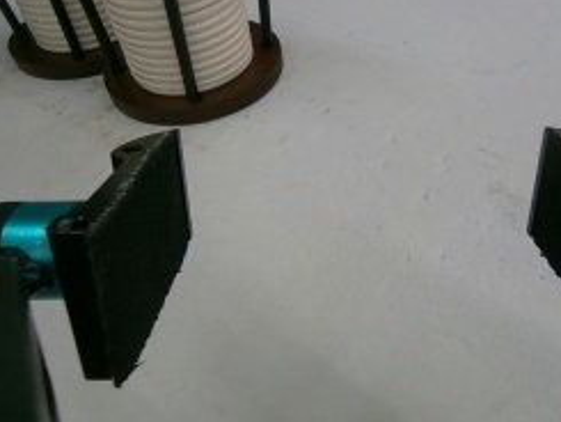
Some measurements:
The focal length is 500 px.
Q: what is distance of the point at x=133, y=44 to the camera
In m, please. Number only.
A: 0.260
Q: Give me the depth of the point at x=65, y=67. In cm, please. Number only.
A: 32.0
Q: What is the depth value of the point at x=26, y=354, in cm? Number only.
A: 5.7
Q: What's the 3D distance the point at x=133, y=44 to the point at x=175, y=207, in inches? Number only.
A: 7.3
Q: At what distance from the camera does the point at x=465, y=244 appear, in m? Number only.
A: 0.197
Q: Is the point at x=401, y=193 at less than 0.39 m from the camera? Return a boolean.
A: True
